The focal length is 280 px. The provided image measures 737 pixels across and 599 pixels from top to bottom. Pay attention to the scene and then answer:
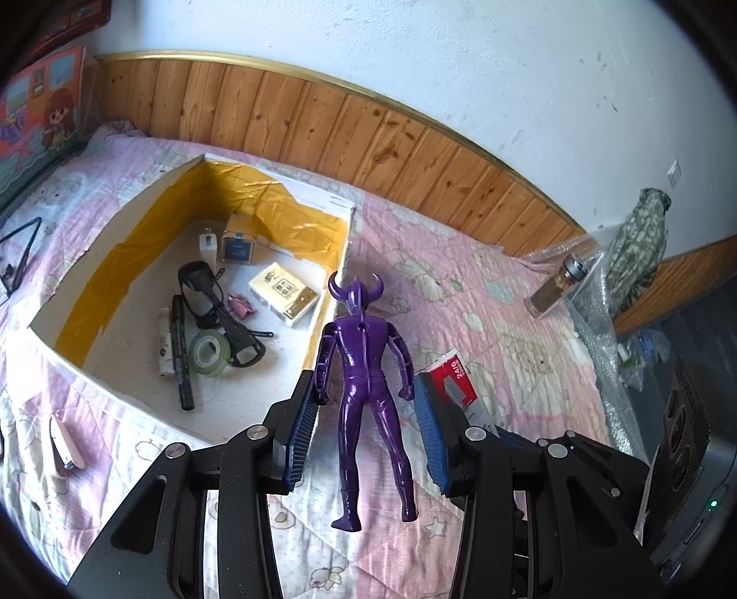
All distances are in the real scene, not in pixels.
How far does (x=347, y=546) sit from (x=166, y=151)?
0.696 metres

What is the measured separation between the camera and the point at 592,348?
2.144ft

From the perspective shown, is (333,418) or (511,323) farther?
(511,323)

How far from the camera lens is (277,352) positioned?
11.58 inches

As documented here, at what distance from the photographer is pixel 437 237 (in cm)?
61.6

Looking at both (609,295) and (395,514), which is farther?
(609,295)

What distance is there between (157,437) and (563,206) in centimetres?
96.7

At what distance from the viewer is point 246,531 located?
1.63 inches

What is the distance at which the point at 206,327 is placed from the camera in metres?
0.266

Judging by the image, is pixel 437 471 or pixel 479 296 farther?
pixel 479 296

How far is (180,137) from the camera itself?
0.459m

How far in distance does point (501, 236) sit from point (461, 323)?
39.9cm

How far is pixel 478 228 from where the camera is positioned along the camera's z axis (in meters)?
0.696

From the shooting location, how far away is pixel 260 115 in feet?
1.509

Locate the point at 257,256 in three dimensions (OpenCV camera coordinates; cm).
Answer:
(-14.6, -6.5, 36.1)

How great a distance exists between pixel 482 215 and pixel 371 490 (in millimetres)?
666

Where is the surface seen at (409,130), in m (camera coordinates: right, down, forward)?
(0.092, -0.363, 0.505)
